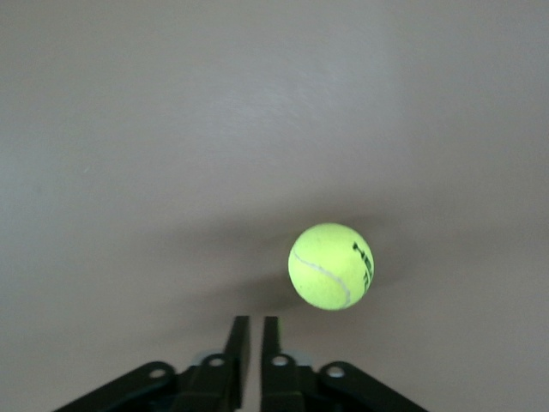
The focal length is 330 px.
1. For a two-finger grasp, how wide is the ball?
Approximately 0.07 m.
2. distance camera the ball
Depth: 0.24 m.
